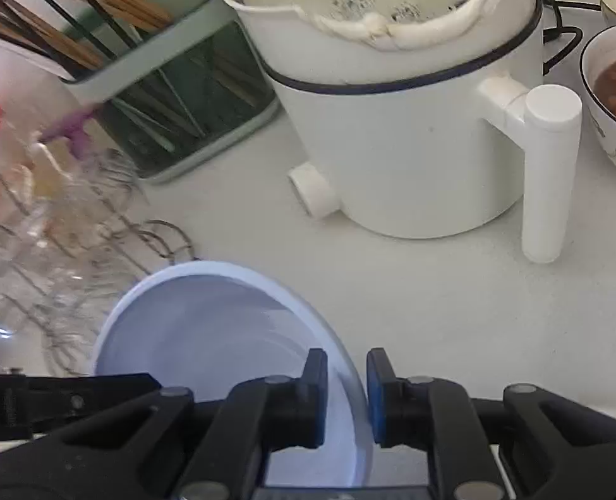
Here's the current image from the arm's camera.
How far is it from point 412,26 over to the white cooker @ 400,109, in millimetres? Answer: 44 mm
Is the distance from the camera to point 509,439 greater than the distance to the white cooker @ 400,109? (yes/no) Answer: no
What's the depth to point 92,122, in millimetres? Answer: 344 mm
Which is further into the scene, point 412,26 or point 341,297? Answer: point 341,297
i need the depth for point 374,25
Answer in millimetres. Answer: 176 mm
distance from camera to point 297,43, in millimetres? Answer: 199 mm
please estimate depth for point 304,239
Answer in millimetres. Answer: 341 mm
